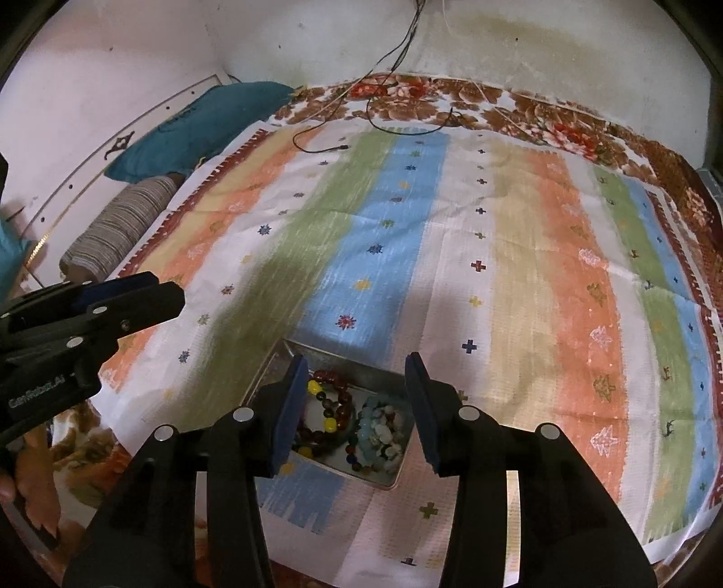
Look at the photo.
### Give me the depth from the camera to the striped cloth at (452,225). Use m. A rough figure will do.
0.39 m

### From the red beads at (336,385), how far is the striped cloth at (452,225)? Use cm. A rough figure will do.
28 cm

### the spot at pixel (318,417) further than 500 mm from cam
no

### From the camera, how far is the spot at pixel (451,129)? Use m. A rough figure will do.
0.60 m

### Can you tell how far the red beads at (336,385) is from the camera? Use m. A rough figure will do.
0.26 m

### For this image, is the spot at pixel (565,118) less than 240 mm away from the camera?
no

